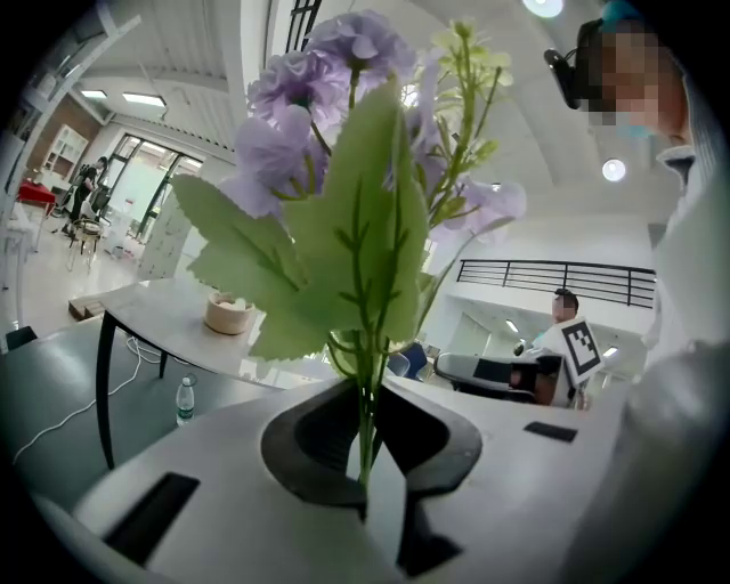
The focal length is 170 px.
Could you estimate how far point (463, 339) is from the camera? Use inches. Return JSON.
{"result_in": 244.8}
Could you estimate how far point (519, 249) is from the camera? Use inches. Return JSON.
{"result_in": 161.4}
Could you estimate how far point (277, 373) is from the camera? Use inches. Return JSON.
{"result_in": 17.3}
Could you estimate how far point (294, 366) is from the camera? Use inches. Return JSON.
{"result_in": 20.4}
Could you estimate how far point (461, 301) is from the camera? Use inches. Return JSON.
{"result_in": 231.0}
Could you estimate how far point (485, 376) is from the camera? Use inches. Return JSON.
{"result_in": 5.8}
